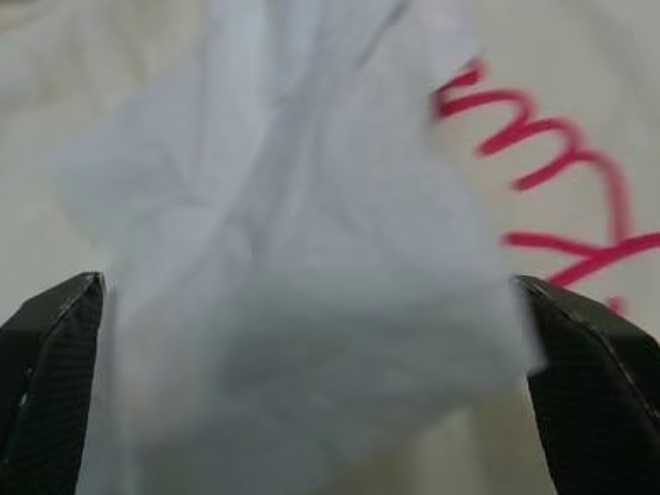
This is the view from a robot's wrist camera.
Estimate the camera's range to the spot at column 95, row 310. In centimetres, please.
Somewhere near 9.9 cm.

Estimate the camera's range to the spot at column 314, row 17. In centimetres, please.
Somewhere near 13.6 cm.

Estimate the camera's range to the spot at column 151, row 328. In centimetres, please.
Somewhere near 10.7 cm.

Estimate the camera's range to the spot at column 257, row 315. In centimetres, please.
Somewhere near 9.7 cm.

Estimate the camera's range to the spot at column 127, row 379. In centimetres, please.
Somewhere near 10.9 cm.

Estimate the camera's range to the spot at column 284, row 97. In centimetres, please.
Somewhere near 12.3 cm.

